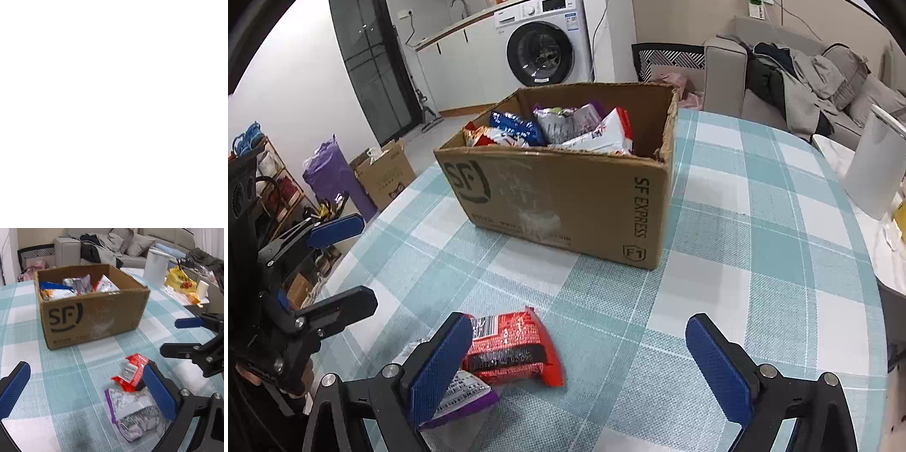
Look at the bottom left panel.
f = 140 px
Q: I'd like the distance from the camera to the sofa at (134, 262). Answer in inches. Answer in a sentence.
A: The camera is separated from the sofa at (134, 262) by 54.6in.
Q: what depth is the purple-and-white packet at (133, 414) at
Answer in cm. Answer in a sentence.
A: From the lens, the purple-and-white packet at (133, 414) is about 14.8cm away.
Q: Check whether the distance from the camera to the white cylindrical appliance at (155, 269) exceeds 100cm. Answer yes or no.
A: No
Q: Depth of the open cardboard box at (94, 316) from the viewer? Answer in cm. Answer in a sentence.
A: The open cardboard box at (94, 316) appears at a camera distance of 21.8cm.
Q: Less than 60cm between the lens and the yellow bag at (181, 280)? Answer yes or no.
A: No
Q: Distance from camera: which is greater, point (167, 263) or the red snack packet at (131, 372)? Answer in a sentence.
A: In terms of distance to the camera, between point (167, 263) and the red snack packet at (131, 372) the larger belongs to point (167, 263).
